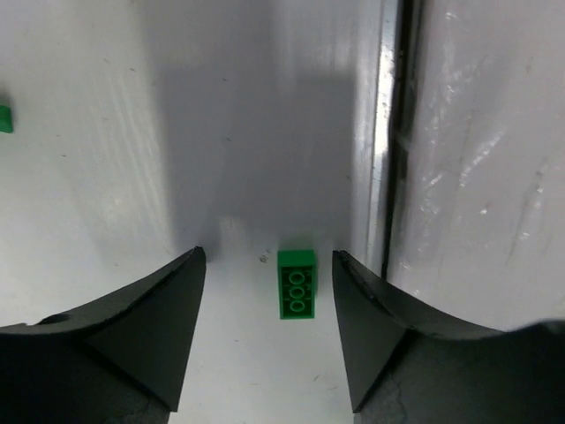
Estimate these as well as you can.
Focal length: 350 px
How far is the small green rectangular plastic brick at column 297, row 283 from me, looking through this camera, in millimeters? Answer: I'd estimate 149 mm.
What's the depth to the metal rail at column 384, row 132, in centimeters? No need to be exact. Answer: The camera is 13 cm from the metal rail at column 384, row 132.
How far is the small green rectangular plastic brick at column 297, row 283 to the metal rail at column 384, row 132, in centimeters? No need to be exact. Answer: 7 cm or so.
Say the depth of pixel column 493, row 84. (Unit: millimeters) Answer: I'd say 113 mm.
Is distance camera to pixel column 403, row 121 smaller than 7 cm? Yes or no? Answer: No.
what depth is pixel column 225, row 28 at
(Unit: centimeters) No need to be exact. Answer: Somewhere near 11 cm.
